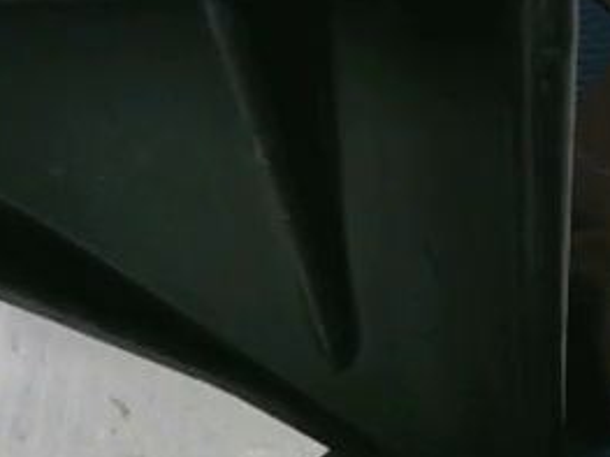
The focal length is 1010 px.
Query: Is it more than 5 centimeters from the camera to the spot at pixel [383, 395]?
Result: Yes
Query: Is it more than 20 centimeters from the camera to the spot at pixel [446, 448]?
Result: No
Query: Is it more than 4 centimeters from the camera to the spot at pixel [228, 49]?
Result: Yes
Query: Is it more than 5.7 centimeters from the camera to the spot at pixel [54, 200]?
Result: Yes
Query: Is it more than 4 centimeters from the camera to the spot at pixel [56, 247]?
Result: Yes
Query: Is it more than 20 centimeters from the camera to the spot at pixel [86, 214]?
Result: No
